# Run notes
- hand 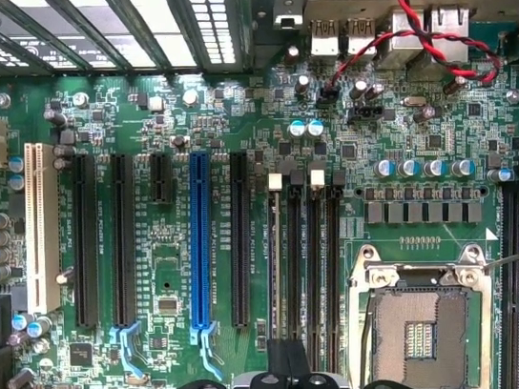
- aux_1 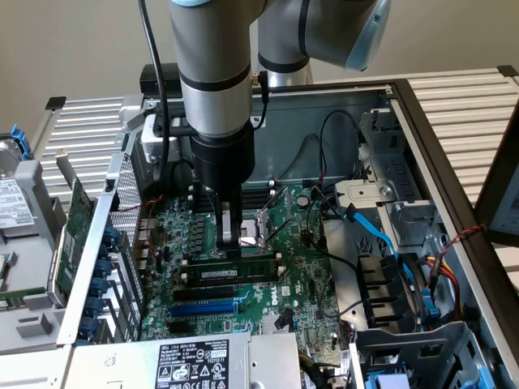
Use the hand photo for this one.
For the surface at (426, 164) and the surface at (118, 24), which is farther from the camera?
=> surface at (426, 164)
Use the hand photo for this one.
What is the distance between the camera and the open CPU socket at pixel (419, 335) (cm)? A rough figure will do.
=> 20
